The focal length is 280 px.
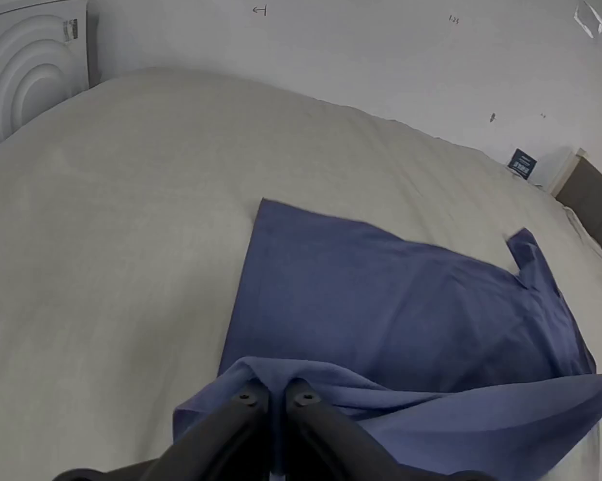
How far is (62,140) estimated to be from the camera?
346 millimetres

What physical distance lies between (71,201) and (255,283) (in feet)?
0.854

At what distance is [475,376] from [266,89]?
0.862m

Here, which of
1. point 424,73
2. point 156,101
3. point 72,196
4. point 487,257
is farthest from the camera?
point 424,73

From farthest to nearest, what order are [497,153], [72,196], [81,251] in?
[497,153]
[72,196]
[81,251]

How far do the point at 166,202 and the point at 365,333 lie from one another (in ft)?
0.867

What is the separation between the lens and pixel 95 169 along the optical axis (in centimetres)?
31.2

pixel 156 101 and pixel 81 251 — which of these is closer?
pixel 81 251

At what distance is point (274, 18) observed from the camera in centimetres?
72.9

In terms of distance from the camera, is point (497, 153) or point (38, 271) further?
point (497, 153)

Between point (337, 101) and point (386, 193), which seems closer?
point (386, 193)

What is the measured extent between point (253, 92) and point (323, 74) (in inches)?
12.42

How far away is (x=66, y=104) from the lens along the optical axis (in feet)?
1.508

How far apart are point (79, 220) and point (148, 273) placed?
0.126m

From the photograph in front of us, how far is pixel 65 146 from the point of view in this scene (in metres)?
0.337

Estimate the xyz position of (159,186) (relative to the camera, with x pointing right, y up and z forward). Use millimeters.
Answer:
(-179, 71, 317)

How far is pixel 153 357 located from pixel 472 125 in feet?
4.228

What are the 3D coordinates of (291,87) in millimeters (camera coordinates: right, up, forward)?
(-27, 556, 900)

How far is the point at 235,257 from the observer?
27.2 centimetres

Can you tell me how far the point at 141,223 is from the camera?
0.883 feet

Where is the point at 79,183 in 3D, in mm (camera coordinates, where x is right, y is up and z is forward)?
(-295, 84, 286)

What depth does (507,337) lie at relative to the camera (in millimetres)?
284

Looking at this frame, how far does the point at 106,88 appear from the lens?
55.8 cm
